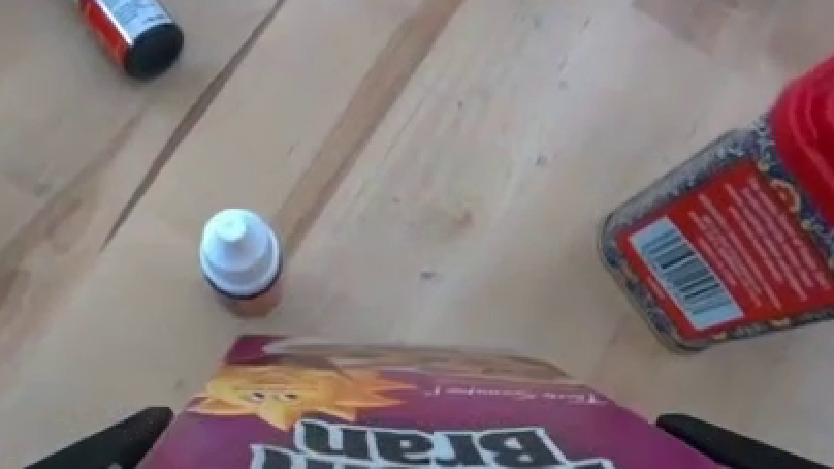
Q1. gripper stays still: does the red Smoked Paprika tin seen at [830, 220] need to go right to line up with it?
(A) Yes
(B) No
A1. B

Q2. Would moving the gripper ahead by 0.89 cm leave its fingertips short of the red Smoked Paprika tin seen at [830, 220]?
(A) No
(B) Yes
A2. B

